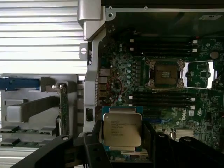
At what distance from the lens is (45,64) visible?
0.375m

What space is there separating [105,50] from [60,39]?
0.127 m

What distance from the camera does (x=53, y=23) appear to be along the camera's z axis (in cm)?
36.7

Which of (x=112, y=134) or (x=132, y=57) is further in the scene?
(x=132, y=57)

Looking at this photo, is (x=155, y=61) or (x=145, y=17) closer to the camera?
(x=145, y=17)

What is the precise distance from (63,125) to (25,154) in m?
0.169

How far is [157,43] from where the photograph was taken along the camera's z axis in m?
0.343

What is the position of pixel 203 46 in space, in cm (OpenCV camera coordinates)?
(22.8, -9.7, 34.0)

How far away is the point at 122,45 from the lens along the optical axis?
35.0cm

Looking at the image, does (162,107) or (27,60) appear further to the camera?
(27,60)

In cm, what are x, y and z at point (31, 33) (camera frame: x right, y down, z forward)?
(-22.0, -14.3, 37.2)

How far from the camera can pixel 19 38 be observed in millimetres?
376

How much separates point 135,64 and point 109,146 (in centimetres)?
24.9

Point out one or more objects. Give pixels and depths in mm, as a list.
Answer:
- motherboard (119,66): 353 mm
- cpu (122,129): 134 mm

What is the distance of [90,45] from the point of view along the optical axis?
0.216 meters

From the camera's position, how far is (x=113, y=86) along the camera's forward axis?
0.354m

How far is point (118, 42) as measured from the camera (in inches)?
13.81

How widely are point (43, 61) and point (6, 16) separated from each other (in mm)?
161
